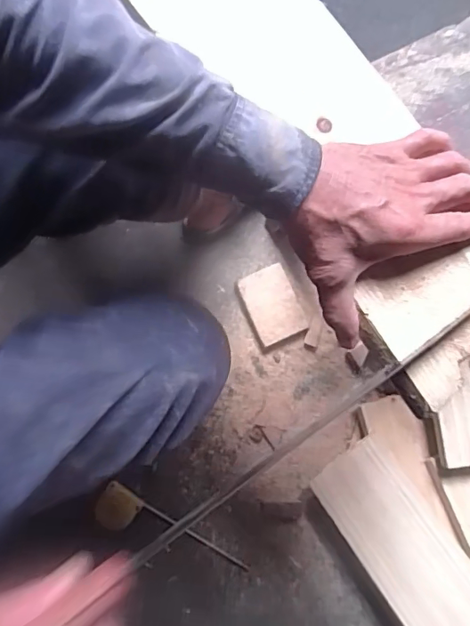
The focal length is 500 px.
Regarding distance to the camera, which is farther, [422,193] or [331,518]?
[331,518]

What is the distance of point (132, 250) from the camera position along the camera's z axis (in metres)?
0.860

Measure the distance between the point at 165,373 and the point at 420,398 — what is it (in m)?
0.176

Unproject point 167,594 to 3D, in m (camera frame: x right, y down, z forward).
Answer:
(-0.092, 0.392, 0.779)

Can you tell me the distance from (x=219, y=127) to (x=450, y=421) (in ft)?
1.990

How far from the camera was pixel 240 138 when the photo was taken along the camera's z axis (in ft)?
0.926

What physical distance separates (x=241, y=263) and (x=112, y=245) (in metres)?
0.221

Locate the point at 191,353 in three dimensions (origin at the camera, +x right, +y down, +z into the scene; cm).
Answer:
(-3.0, 2.6, 37.4)

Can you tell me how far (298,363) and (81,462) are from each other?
510 millimetres

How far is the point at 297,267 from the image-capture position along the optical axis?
0.865 metres

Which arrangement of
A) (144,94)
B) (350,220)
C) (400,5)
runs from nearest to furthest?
1. (144,94)
2. (350,220)
3. (400,5)

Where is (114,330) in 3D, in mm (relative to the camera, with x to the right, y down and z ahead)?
(-85, 9, 371)

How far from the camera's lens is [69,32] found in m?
0.246

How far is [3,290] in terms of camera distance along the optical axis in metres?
0.811

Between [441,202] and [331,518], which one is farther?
[331,518]

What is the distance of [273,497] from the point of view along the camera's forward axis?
31.41 inches

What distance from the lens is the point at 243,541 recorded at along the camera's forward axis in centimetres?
79.0

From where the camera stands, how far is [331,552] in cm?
79.2

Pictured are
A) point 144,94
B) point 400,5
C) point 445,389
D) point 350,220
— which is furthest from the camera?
point 400,5

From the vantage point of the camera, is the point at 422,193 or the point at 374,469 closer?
the point at 422,193

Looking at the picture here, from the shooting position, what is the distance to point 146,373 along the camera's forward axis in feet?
1.180

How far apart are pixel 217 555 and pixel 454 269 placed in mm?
605

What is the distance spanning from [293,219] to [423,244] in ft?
0.291
